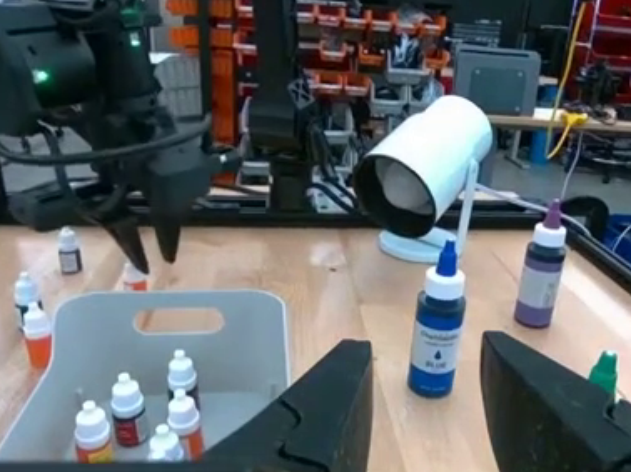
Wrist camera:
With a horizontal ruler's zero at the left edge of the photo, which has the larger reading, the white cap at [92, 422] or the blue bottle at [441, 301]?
the blue bottle

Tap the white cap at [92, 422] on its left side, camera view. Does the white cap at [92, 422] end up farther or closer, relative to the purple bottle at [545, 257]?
closer

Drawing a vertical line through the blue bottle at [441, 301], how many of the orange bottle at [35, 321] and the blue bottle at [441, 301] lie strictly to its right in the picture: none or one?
none

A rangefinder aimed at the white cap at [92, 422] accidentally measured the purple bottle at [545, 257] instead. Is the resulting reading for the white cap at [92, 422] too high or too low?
too high

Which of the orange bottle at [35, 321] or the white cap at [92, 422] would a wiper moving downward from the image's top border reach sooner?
the orange bottle

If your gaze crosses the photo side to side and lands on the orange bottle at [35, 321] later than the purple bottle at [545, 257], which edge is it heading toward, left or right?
left

